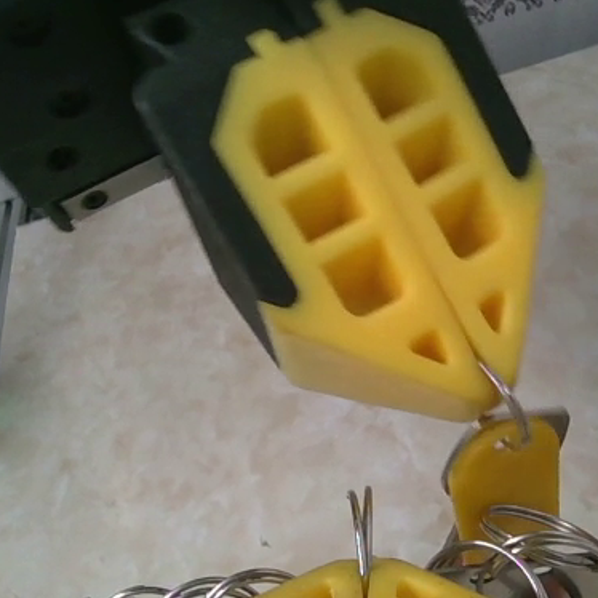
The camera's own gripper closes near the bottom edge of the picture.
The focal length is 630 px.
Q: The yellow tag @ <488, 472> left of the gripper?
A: no
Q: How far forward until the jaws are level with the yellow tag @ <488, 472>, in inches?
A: 0.9
